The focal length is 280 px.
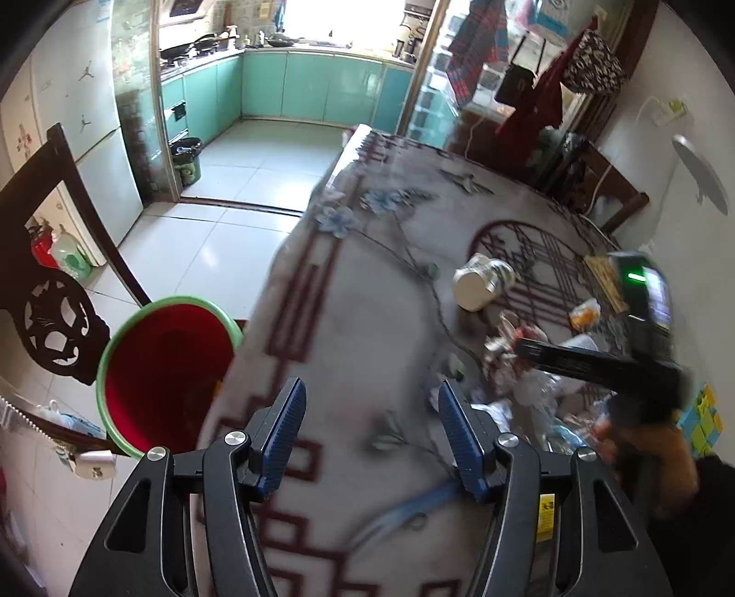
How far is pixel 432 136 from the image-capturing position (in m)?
1.03

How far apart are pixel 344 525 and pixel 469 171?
691 millimetres

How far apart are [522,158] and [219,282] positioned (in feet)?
4.72

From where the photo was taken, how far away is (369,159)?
50.1 centimetres

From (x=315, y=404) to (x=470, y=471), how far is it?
19.4 centimetres

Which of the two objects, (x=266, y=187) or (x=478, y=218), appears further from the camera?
(x=266, y=187)

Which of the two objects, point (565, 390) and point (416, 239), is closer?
point (565, 390)

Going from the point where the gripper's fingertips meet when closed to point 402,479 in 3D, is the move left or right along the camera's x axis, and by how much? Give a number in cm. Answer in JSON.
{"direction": "right", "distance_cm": 3.1}

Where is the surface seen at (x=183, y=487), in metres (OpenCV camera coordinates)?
(-0.057, 0.055, 0.060)

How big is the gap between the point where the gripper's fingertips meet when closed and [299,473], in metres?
0.14

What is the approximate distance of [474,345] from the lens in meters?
0.32

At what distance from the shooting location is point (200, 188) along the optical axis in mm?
1460

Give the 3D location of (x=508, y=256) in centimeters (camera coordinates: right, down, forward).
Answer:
(23.4, -9.1, 42.8)

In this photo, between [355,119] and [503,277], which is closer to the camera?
[503,277]

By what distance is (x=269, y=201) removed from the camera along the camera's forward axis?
4.866ft

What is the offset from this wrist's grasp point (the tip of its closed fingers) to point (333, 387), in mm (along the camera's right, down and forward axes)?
(-33, 38, 129)

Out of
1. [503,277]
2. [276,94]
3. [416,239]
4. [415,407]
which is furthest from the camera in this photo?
[276,94]

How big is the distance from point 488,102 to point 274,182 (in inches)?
51.89

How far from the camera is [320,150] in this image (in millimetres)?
1913

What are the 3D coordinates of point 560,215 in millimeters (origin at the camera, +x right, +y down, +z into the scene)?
(512, -253, 601)

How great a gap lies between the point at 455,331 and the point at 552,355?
14.6 centimetres

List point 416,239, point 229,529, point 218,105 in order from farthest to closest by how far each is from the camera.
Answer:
point 218,105
point 416,239
point 229,529

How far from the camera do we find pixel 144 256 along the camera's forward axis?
112.0 centimetres

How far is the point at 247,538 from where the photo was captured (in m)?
0.04

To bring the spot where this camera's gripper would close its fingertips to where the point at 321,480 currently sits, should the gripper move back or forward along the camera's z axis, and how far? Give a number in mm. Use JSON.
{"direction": "forward", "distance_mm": 80}

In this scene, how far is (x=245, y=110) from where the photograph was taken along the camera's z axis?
205.3 centimetres

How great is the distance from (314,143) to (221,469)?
7.800 feet
